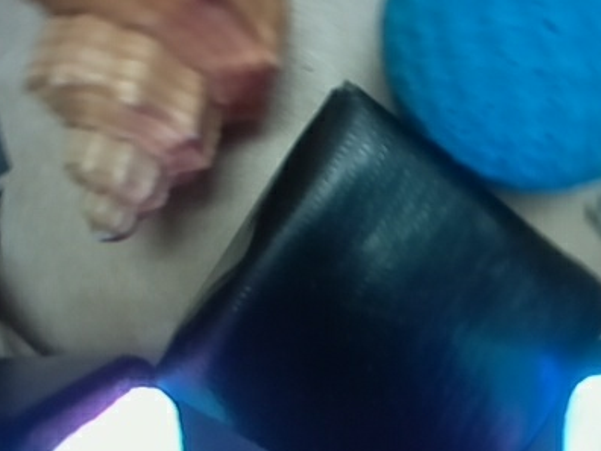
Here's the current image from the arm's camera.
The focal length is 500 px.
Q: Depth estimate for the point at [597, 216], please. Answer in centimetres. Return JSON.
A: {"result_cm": 7.8}
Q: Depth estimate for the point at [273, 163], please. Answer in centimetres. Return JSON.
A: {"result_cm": 7.6}
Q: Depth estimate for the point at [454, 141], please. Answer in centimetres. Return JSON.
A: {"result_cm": 5.3}
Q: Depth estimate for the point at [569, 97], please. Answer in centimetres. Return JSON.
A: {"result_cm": 4.4}
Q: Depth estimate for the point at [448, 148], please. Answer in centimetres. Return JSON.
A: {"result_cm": 5.6}
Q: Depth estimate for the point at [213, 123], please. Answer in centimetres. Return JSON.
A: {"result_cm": 6.2}
